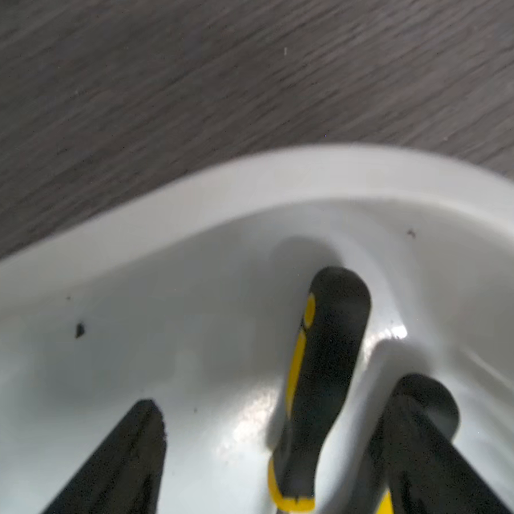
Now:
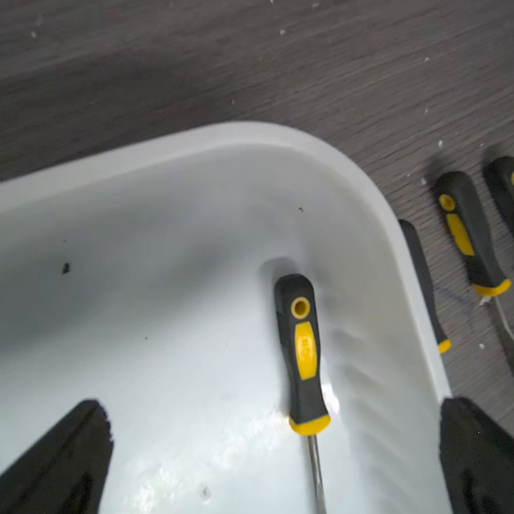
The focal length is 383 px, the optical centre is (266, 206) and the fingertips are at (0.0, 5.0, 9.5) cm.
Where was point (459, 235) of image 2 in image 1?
out of view
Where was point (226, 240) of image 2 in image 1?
[295, 281]
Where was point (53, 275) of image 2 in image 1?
[66, 341]
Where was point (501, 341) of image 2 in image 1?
out of view
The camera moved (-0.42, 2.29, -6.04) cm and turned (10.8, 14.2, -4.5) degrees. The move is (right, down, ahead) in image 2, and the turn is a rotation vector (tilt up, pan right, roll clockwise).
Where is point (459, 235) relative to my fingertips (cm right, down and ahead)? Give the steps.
Same point in image 1: out of view, so can't triangulate
Depth: about 19.0 cm
Right of the camera = (x - centre x) * depth / focal length = (459 - 266) * 19.0 / 383 = 9.6 cm
Down from the camera = (y - centre y) * depth / focal length = (235 - 206) * 19.0 / 383 = 1.4 cm
From the fingertips = (right, down, depth) - fingertips = (9.6, 1.4, 19.0) - (0.0, 5.0, 9.5) = (9.6, -3.6, 9.5) cm
Would the fingertips close on that exact spot? no
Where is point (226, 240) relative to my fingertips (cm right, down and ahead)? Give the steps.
Same point in image 1: (295, 281)
Lens distortion: small
Without the rotation = (295, 281) rotated by (-10.8, -14.2, 4.5) degrees = (189, 360)
Parallax in y = 360 - 240 = 120 px
Pixels from centre = 360 - 206 = 154 px
Depth = (focal length * move down - pixels from centre * move ahead) / parallax = (383 * 2.29 - 154 * (-6.04)) / 120 = (877.07 - (-930.16)) / 120 = 1807.23 / 120 = 15.1 cm
Right of the camera = (x - centre x) * depth / focal length = (226 - 266) * 15.1 / 383 = -1.6 cm
Down from the camera = (y - centre y) * depth / focal length = (240 - 206) * 15.1 / 383 = 1.3 cm
From the fingertips = (right, down, depth) - fingertips = (-1.6, 1.3, 15.1) - (0.0, 5.0, 9.5) = (-1.6, -3.7, 5.6) cm
Would the fingertips close on that exact spot? no
